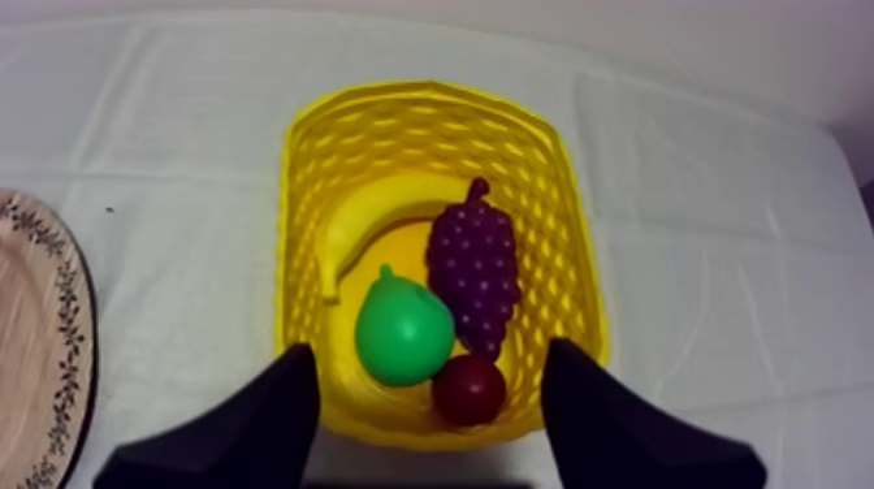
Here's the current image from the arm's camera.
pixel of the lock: no lock in this image
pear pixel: (403,330)
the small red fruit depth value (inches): 12
